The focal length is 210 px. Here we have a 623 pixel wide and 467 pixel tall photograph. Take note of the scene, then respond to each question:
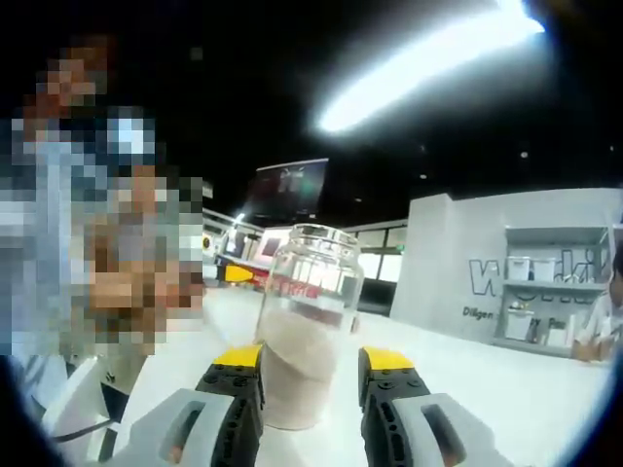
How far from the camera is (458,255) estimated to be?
2316 mm

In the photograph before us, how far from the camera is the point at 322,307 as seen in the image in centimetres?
12.6

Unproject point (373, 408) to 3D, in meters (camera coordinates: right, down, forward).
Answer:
(0.023, 0.060, 0.060)

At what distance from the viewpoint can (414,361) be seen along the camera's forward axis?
387mm

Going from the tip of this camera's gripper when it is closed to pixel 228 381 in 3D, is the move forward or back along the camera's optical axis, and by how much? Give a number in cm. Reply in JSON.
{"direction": "back", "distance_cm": 5.9}

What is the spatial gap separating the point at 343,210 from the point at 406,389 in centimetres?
450.6

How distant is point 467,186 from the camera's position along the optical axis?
223.5cm

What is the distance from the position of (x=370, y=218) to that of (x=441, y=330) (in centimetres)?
281.6

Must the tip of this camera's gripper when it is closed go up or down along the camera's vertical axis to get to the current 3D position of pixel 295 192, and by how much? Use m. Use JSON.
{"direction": "up", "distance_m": 0.377}

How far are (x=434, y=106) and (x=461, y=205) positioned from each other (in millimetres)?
1570

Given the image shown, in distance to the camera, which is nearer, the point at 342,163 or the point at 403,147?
the point at 403,147

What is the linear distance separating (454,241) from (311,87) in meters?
2.659

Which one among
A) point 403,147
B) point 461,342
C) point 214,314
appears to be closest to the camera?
point 214,314

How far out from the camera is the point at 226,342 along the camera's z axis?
278mm

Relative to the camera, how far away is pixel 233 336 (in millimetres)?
320

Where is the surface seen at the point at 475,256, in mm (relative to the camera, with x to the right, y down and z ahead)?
(2137, 64, 2083)

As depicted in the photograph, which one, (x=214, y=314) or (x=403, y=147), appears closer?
(x=214, y=314)

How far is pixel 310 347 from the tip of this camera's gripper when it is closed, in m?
0.015

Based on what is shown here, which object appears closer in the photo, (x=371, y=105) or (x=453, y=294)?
(x=371, y=105)

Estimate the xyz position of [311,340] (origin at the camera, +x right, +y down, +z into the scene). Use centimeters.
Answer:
(0.0, 5.6, 12.3)

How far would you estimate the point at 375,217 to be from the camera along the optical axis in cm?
422.7

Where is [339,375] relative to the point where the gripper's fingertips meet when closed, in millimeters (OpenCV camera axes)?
(30, 132, 144)

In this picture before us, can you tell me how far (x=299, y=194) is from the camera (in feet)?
3.525

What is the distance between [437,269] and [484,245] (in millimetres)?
761

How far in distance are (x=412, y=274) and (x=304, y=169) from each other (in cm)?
235.1

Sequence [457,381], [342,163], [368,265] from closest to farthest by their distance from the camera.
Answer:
[457,381]
[342,163]
[368,265]

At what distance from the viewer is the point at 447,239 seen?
2.384 metres
